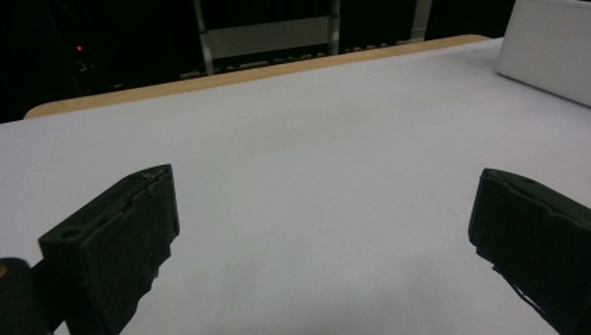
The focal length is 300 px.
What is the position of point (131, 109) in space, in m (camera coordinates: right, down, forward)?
(-0.187, -0.067, 0.343)

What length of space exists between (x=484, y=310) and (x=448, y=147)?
0.153m

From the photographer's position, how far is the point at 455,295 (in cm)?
16.0

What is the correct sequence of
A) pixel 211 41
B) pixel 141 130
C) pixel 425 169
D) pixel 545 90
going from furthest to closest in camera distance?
pixel 211 41, pixel 545 90, pixel 141 130, pixel 425 169

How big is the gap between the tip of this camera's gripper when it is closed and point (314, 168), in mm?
136

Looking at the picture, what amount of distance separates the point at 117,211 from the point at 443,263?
0.567 ft

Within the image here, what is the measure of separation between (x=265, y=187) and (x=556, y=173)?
231 mm

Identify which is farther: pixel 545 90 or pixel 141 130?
pixel 545 90

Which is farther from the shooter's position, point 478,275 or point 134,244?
point 478,275

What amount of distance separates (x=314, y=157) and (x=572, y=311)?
0.207 meters

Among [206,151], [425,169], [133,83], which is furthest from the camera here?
[133,83]

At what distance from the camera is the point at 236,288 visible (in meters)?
0.166

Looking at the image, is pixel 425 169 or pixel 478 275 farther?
pixel 425 169

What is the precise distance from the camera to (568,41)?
319 millimetres

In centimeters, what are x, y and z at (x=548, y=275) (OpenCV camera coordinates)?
(5.8, 2.4, 6.8)

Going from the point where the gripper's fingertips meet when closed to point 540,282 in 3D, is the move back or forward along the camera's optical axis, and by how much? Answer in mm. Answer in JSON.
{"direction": "back", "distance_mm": 43}

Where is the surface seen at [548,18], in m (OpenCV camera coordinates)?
(0.277, -0.163, 0.329)

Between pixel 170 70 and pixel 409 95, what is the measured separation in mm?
1514

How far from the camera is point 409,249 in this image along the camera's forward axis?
18.4cm

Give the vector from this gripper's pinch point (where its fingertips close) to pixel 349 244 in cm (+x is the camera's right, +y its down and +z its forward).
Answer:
(2.4, 4.0, 7.4)

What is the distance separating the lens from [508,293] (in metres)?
0.160

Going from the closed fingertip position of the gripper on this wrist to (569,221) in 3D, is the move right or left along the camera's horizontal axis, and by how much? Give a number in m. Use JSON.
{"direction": "right", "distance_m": 0.049}

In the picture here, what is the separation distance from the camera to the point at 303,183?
0.235m

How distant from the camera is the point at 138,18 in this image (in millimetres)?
1456

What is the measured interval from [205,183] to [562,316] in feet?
0.707

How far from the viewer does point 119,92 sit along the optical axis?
1.396 ft

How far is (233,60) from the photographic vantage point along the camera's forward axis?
1695mm
